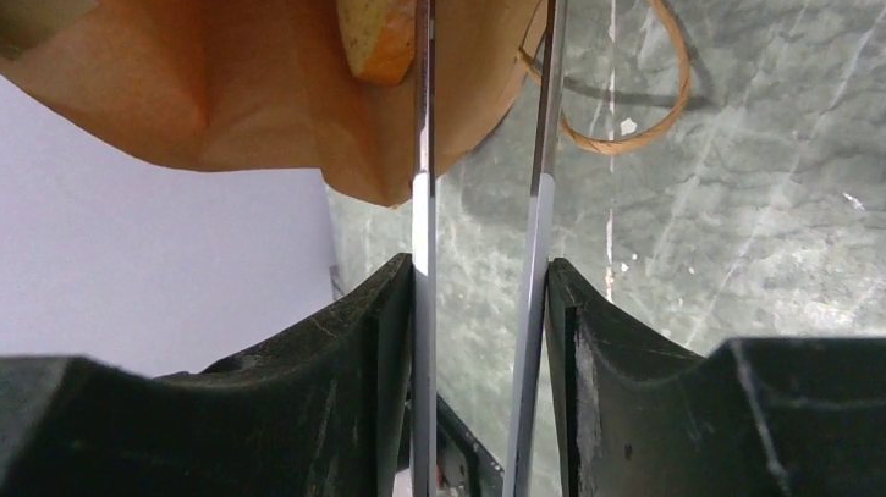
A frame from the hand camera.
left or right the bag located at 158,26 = left
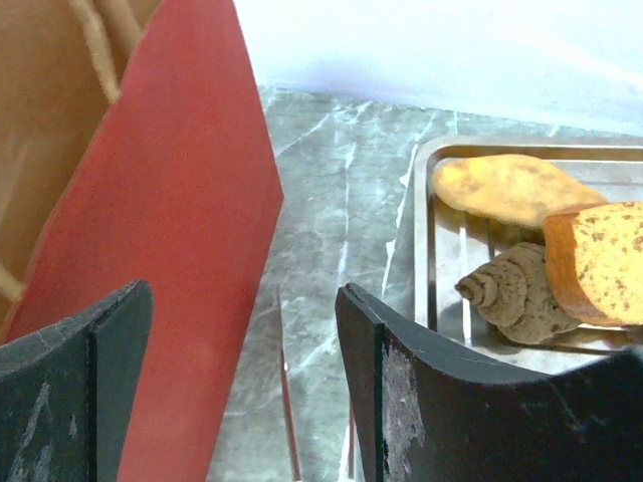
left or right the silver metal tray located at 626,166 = right
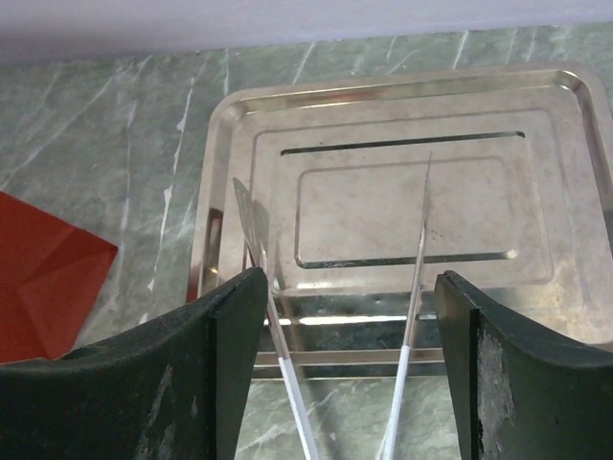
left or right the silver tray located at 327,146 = left
